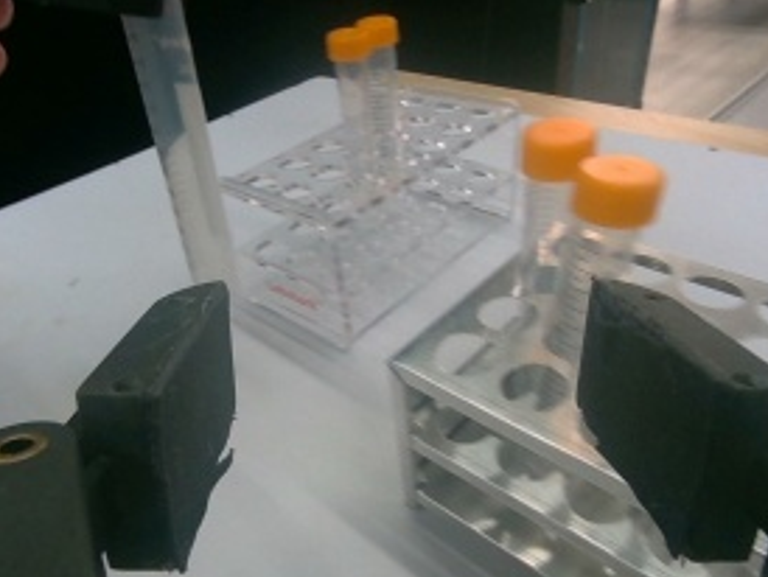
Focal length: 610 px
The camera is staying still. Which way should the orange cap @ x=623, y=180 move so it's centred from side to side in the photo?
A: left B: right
A

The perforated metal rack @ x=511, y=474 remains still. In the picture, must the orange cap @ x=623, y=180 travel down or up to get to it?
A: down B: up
A

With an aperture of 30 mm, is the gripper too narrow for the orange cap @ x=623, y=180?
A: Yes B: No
B

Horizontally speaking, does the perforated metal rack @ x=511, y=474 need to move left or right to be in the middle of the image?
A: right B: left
B

